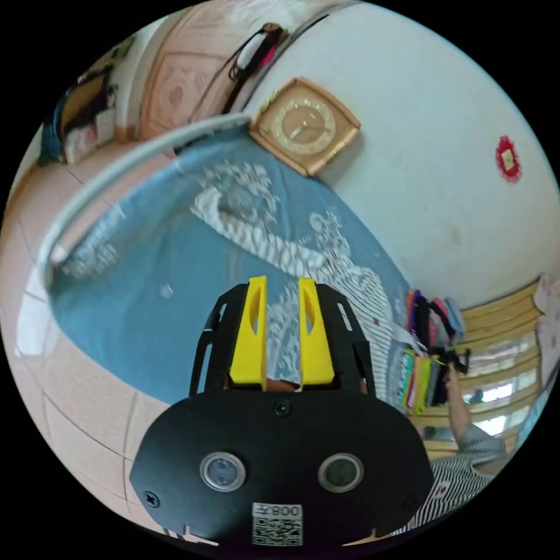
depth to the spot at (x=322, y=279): 0.52 m
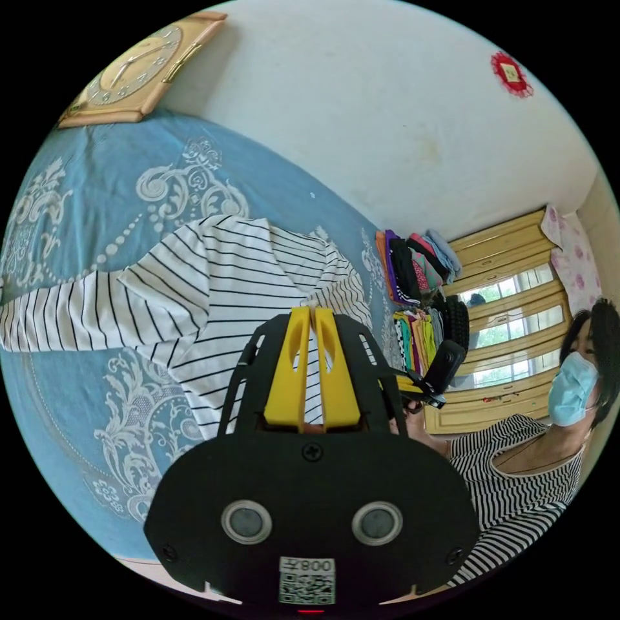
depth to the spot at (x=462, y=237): 1.36 m
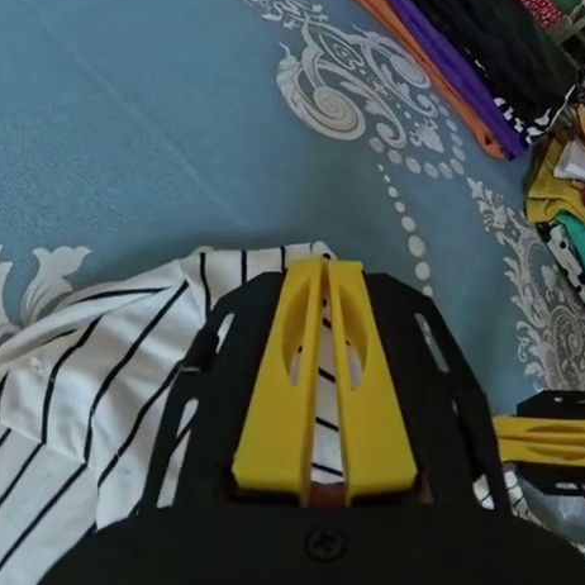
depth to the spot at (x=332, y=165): 0.36 m
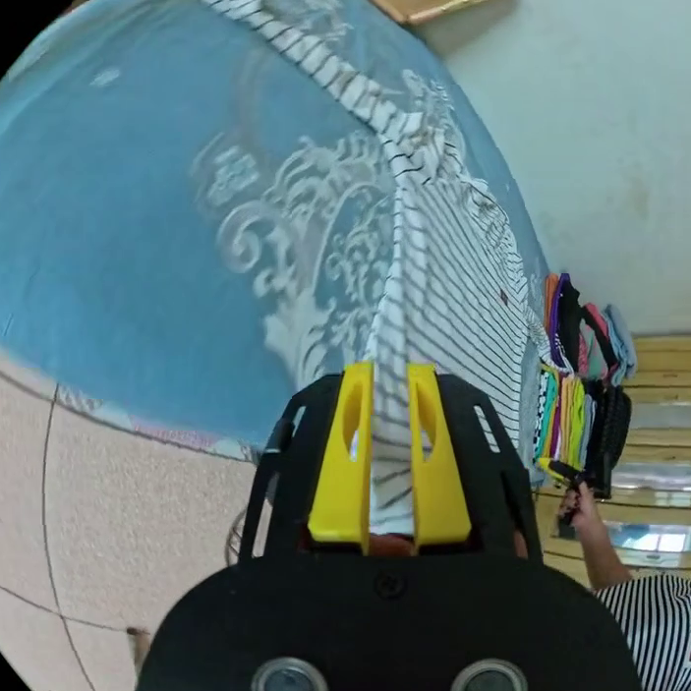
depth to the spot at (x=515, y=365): 0.68 m
